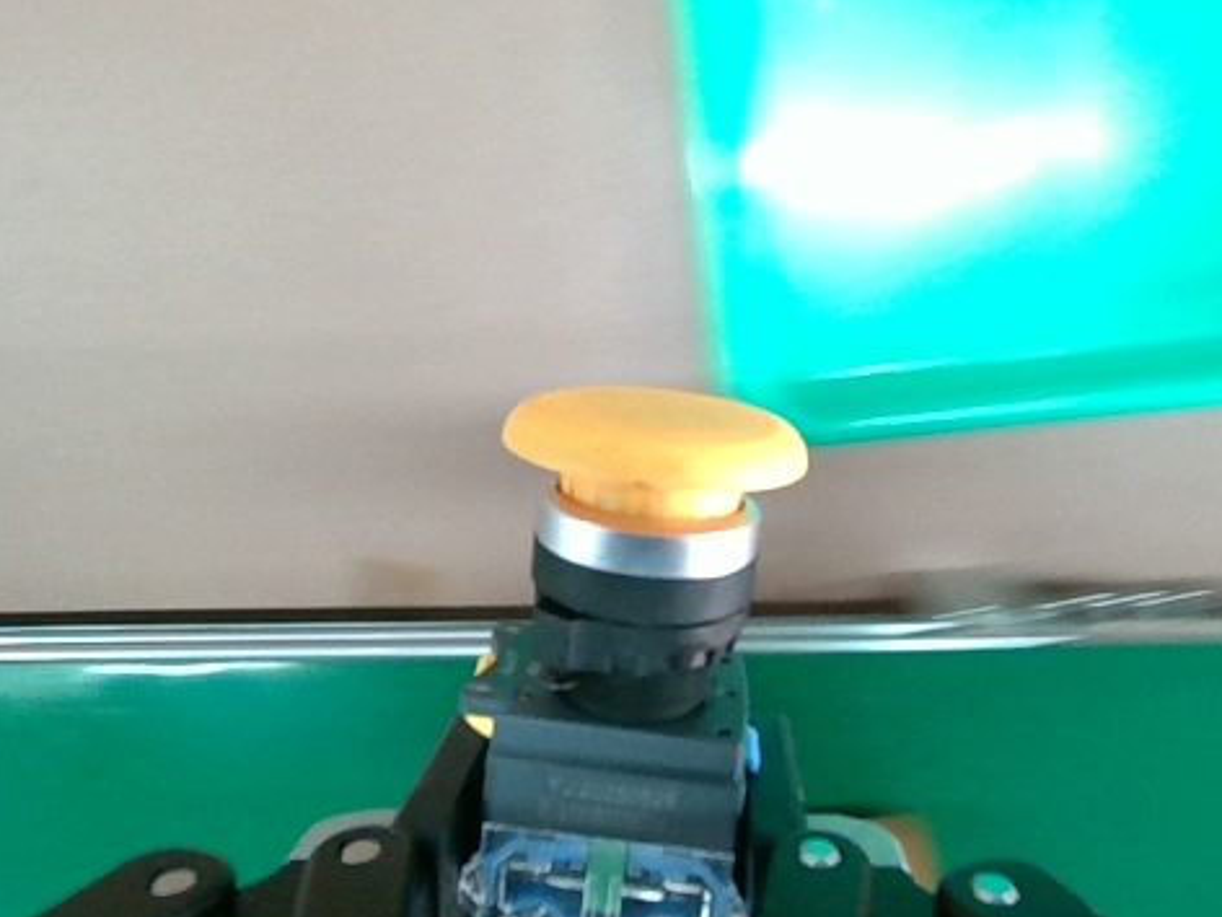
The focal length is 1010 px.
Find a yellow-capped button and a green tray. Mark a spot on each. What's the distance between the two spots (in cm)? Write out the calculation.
Yellow-capped button: pixel (669, 459), depth ~ 12.3 cm
Green tray: pixel (1088, 89), depth ~ 33.8 cm
Difference across the image ~ 18.0 cm
Depth difference = 33.8 - 12.3 = 21.5 cm
Distance = sqrt(difference across the image**2 + depth difference**2) = sqrt(18.0**2 + 21.5**2) = 28.0 cm
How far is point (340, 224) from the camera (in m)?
0.362
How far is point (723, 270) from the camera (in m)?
0.338
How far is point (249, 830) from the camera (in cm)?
31.4
